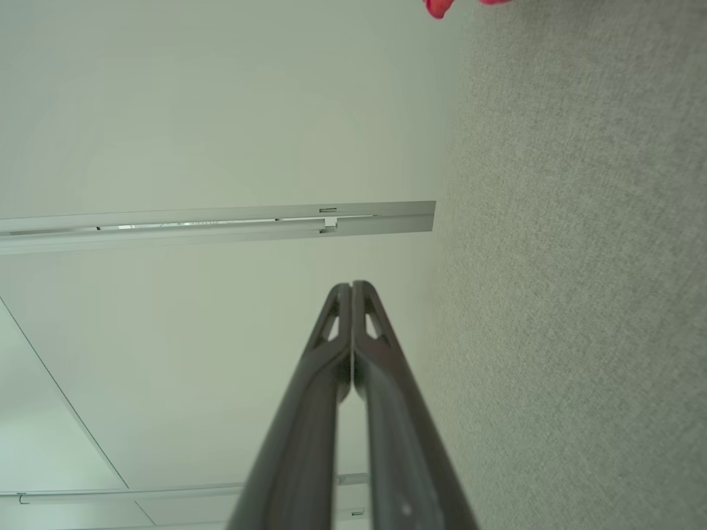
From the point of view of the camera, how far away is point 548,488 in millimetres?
207

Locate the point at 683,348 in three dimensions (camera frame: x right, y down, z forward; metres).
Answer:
(0.117, 0.030, 0.129)

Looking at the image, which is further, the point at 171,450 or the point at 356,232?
the point at 171,450

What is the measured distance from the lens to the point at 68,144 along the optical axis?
24.69 inches

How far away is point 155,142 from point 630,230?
2.338 feet

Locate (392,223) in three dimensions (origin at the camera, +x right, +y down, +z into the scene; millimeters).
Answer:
(82, -87, 769)

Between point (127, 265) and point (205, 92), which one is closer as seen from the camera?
point (205, 92)

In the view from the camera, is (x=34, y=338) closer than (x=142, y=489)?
Yes

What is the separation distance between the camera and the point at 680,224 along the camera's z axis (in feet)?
0.42

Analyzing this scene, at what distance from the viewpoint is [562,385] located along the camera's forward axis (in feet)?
0.63

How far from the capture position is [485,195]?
27.1 centimetres

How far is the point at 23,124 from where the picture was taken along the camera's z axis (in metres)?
0.60

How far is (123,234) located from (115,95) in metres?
0.28

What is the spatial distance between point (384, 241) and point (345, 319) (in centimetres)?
71.0

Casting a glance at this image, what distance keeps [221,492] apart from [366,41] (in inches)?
58.25

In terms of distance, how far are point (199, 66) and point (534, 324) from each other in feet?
2.06

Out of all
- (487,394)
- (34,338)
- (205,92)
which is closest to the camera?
(487,394)

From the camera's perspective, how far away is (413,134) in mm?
669

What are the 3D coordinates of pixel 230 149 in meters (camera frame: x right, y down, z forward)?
(-0.225, -0.213, 0.657)

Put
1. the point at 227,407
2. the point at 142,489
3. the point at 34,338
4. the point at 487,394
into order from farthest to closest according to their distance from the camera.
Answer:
the point at 142,489 > the point at 227,407 > the point at 34,338 > the point at 487,394

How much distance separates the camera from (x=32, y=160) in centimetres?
63.6

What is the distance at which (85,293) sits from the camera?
31.52 inches
